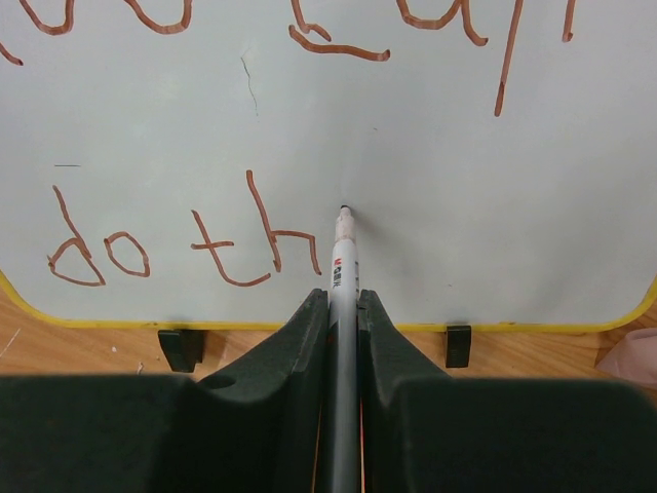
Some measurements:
Prompt: Tell me how far into the scene point (511, 201) sits, measured from the camera. (Unit: centimeters)
Response: 18.5

Prompt: Point (384, 89) or point (372, 309), which one's closer?
Response: point (372, 309)

Prompt: How far away from the viewer does point (425, 306) sit in centimeters?
Response: 23.3

Prompt: Let me know the depth of point (252, 70). (Unit: centimeters)
Response: 16.0

Prompt: For point (519, 255) and point (136, 41), whose distance to the camera is larger?
Response: point (519, 255)

